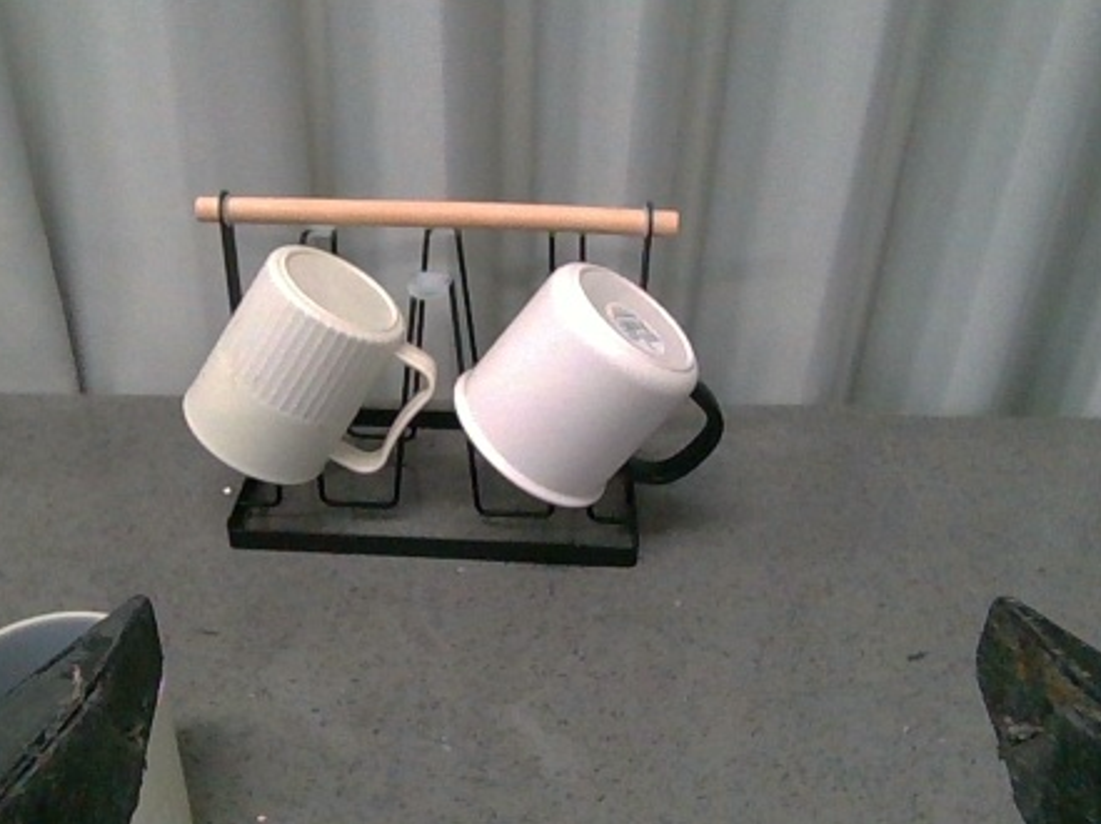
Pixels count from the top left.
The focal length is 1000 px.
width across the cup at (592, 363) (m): 0.11
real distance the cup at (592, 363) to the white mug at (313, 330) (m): 0.13
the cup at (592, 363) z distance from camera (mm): 446
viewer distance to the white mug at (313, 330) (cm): 46
